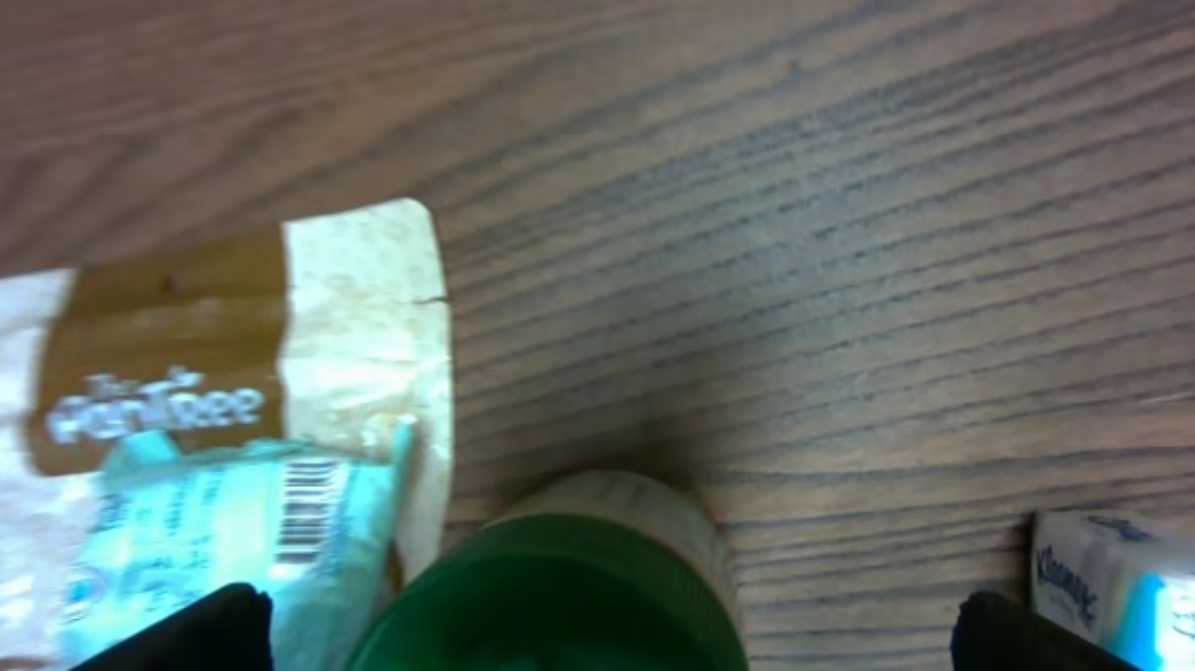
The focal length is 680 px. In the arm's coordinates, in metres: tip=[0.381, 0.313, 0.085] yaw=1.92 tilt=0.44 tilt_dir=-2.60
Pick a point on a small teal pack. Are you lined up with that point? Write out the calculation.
Small teal pack: at (1145, 588)
Where the gripper would land: (630, 611)
Error right in the picture ≈ 0.091 m
Error up in the picture ≈ -0.003 m
Picture right, in the arm's axes = (cos(yaw), sin(yaw)) = (cos(1.92), sin(1.92)) = (-0.342, 0.940)
Picture up, in the arm's axes = (-sin(yaw), cos(yaw)) = (-0.940, -0.342)
Move = error right * picture right + error up * picture up = 0.091 * (-0.342, 0.940) + (-0.003) * (-0.940, -0.342) = (-0.028, 0.087) m
Goal = tip + move = (0.381, 0.313) + (-0.028, 0.087) = (0.353, 0.400) m
Distance to move = sqrt((-0.028)^2 + 0.087^2) = 0.091 m
Lined up (within 0.02 m)? 0.091 >= 0.02, so no
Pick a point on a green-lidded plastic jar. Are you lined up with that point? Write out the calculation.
Green-lidded plastic jar: at (554, 648)
Where the gripper would land: (630, 611)
Error right in the picture ≈ -0.012 m
Error up in the picture ≈ -0.005 m
Picture right, in the arm's axes = (cos(yaw), sin(yaw)) = (cos(1.92), sin(1.92)) = (-0.342, 0.940)
Picture up, in the arm's axes = (-sin(yaw), cos(yaw)) = (-0.940, -0.342)
Move = error right * picture right + error up * picture up = -0.012 * (-0.342, 0.940) + (-0.005) * (-0.940, -0.342) = (0.009, -0.010) m
Goal = tip + move = (0.381, 0.313) + (0.009, -0.010) = (0.390, 0.303) m
Distance to move = sqrt(0.009^2 + (-0.010)^2) = 0.013 m
Lined up (within 0.02 m)? 0.013 < 0.02, so yes
